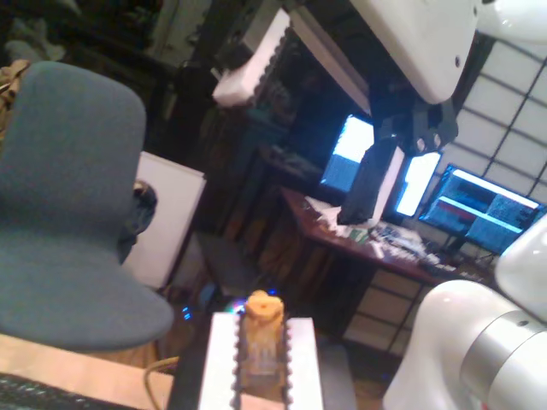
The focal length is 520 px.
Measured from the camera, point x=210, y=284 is 1.90 meters away.
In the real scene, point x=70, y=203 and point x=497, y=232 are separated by 1.89 meters, point to point.
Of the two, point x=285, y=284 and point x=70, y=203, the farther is point x=285, y=284.
